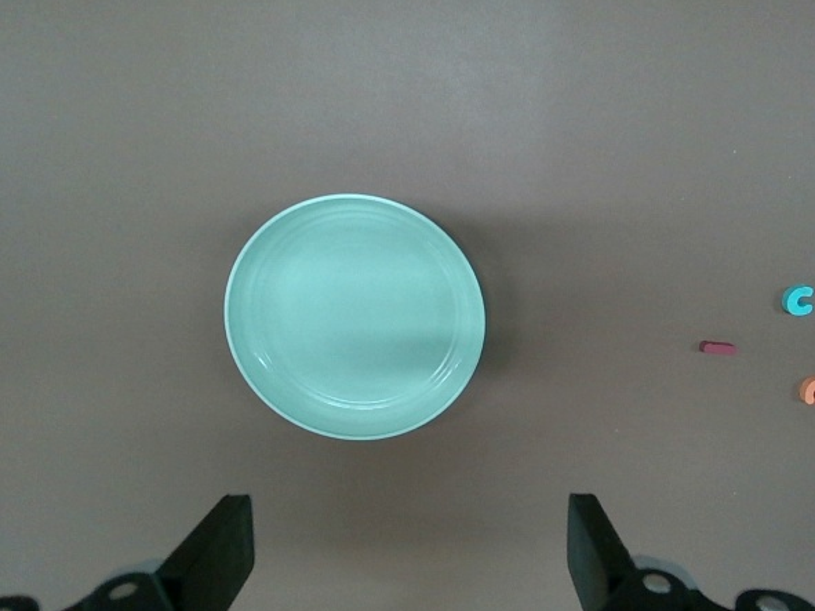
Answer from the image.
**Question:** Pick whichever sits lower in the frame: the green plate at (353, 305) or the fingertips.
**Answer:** the fingertips

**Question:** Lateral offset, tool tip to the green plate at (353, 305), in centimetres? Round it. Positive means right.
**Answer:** -6

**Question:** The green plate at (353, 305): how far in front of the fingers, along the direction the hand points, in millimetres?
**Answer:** 268

